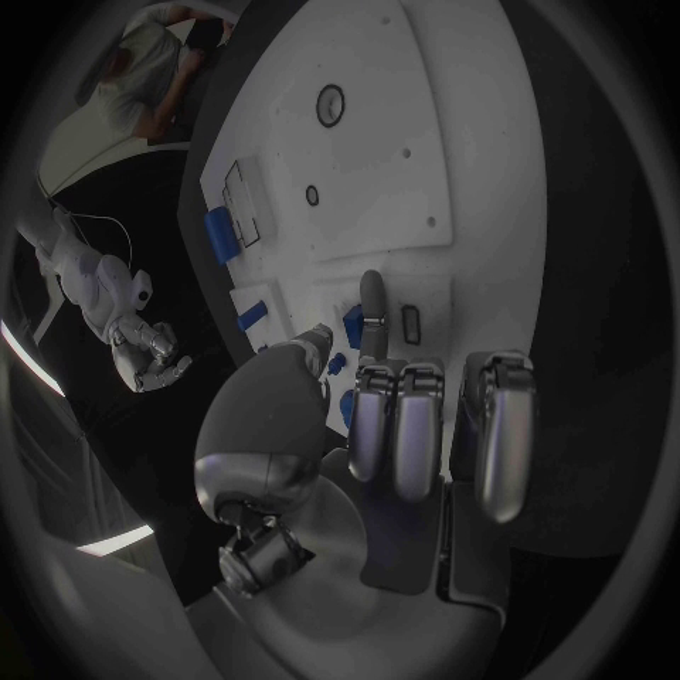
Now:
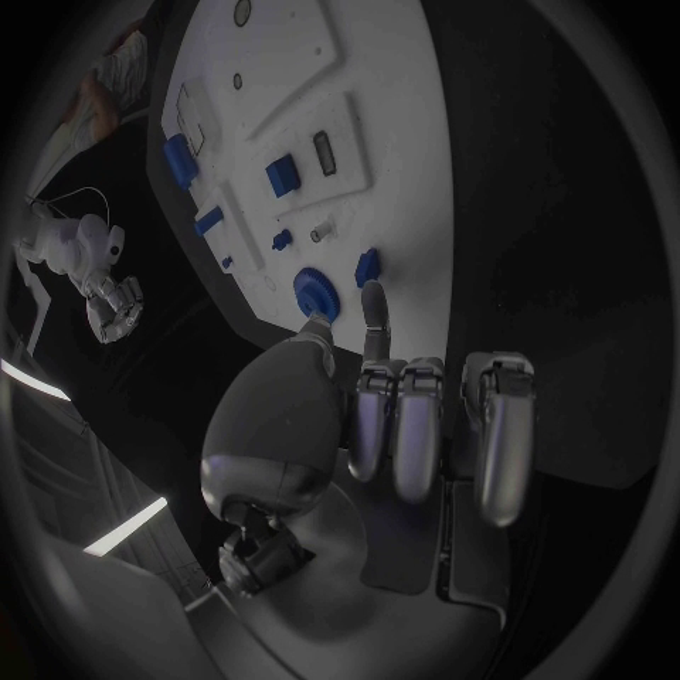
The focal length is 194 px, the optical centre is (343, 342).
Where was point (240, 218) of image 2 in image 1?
[287, 323]
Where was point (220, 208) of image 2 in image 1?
[264, 304]
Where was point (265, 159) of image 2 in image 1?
[335, 294]
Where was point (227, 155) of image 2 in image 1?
[281, 257]
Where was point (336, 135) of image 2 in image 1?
[428, 317]
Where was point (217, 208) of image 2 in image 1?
[261, 303]
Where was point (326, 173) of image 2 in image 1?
[407, 342]
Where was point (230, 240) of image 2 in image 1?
[271, 335]
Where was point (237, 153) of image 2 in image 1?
[294, 263]
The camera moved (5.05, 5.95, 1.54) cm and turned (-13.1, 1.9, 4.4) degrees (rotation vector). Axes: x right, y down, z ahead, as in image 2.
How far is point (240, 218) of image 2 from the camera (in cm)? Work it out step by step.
In image 1: (287, 323)
Lens distortion: too large to triangulate
Estimated depth: about 20.9 cm
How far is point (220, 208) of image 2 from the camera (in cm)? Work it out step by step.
In image 1: (264, 304)
Lens distortion: too large to triangulate
Estimated depth: about 20.3 cm
